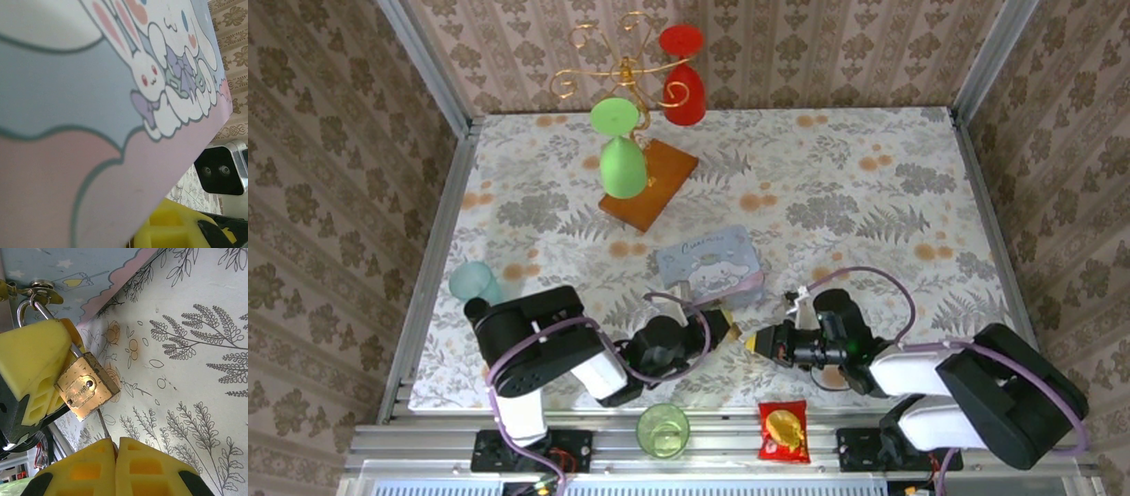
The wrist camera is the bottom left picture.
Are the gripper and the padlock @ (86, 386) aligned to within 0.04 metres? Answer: yes
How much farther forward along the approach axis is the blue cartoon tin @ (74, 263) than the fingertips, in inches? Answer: Approx. 1.4 inches.
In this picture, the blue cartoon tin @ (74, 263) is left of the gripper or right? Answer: Should be left.
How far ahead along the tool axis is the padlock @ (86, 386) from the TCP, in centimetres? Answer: Something like 1.8 centimetres.
